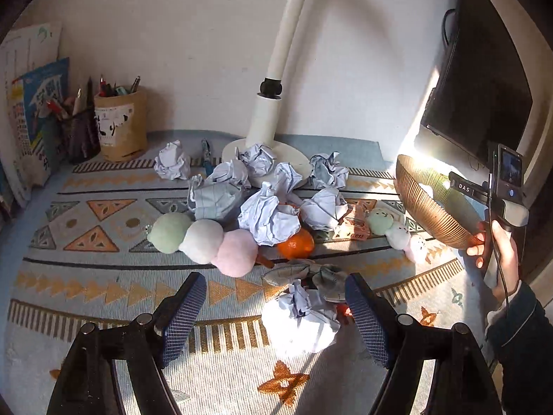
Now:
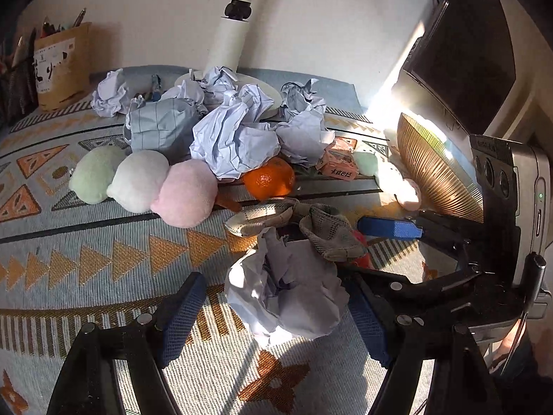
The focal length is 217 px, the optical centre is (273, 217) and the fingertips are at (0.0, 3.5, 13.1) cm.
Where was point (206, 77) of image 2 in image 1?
[248, 153]
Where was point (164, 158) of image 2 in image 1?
[220, 225]
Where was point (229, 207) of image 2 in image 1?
[265, 264]
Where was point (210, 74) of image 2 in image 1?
[251, 151]
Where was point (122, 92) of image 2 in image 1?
[180, 162]
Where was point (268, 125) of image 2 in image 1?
[293, 209]
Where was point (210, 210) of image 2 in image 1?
[252, 266]
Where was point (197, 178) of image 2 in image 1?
[244, 245]
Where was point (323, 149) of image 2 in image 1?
[339, 218]
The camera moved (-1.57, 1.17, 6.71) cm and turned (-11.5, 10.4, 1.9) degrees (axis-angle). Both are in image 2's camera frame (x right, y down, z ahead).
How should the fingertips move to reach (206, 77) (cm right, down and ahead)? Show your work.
Match in image 1: (248, 153)
Lens distortion: too large to triangulate
Depth by eye ≈ 20.3 cm
Right of the camera ≈ -7.7 cm
Down from the camera ≈ -16.0 cm
Offset = (right, down, depth) − fingertips = (-7.7, -16.0, 20.3) − (0.0, 3.5, 13.1) = (-7.7, -19.5, 7.2) cm
Would closing now pinch that exact spot? no
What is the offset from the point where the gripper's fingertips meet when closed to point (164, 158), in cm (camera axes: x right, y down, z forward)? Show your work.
Match in image 1: (220, 225)
Lens distortion: too large to triangulate
Depth by eye ≈ 13.8 cm
Right of the camera ≈ -7.8 cm
Down from the camera ≈ -4.2 cm
Offset = (right, down, depth) − fingertips = (-7.8, -4.2, 13.8) − (0.0, 3.5, 13.1) = (-7.8, -7.7, 0.7) cm
Would closing now pinch that exact spot? no
